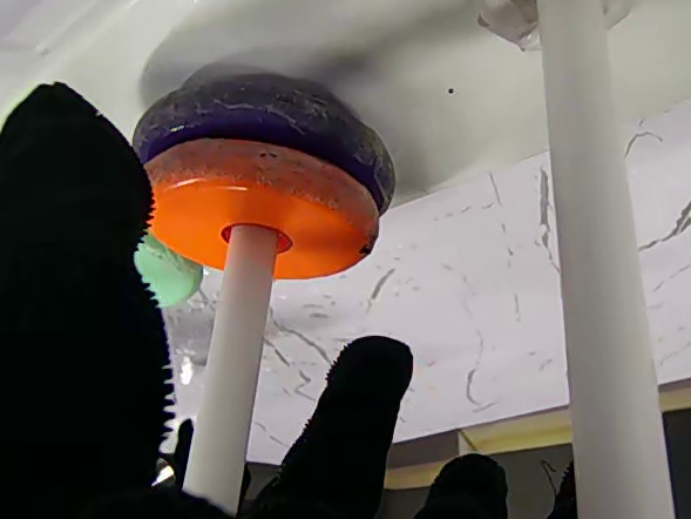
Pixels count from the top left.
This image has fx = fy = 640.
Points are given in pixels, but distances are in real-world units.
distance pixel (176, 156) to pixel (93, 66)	0.028 m
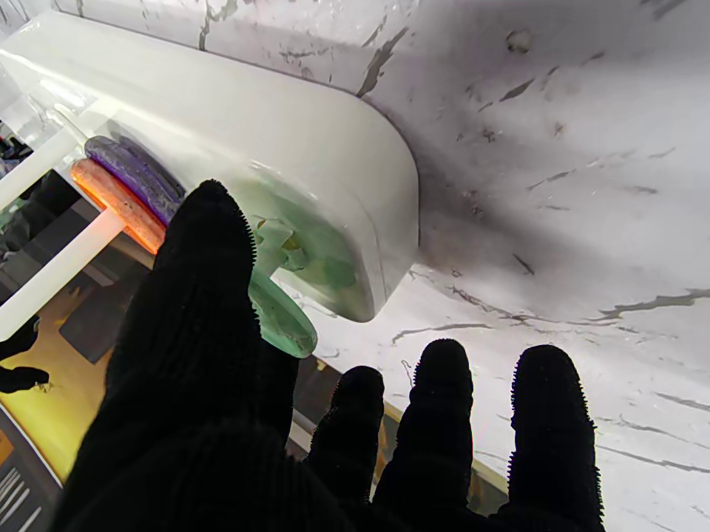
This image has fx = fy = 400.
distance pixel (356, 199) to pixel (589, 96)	0.051 m
